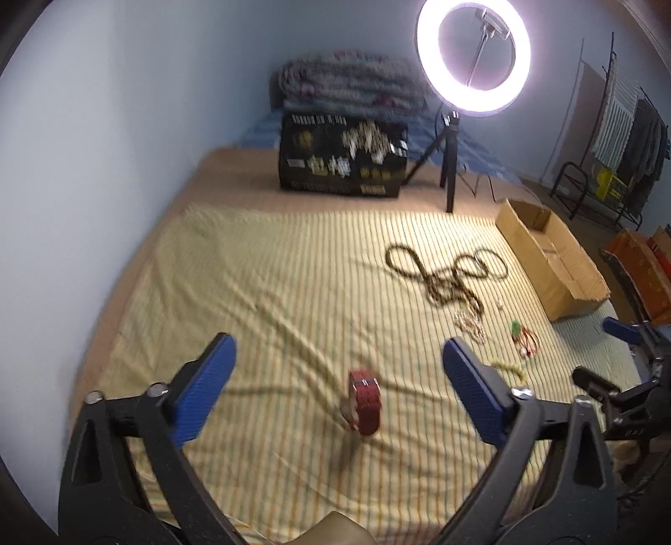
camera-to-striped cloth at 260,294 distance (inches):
11.9
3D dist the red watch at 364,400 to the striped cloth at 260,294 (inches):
7.1
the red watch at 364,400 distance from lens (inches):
7.2
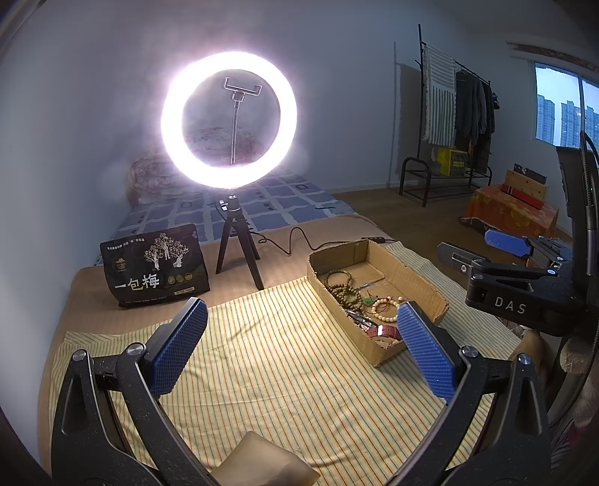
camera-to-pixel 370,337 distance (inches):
12.0
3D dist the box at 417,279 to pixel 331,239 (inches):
12.0
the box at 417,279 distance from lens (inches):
16.0
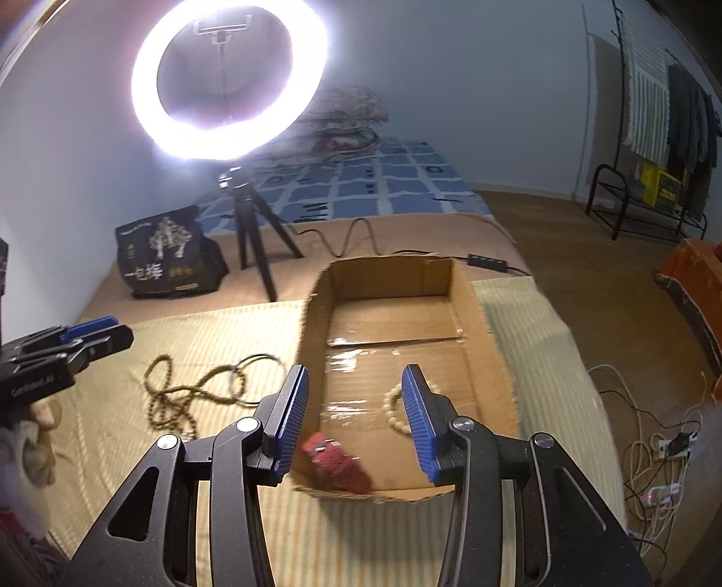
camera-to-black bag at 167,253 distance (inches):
15.8
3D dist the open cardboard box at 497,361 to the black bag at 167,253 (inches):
20.0
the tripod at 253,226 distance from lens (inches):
14.7
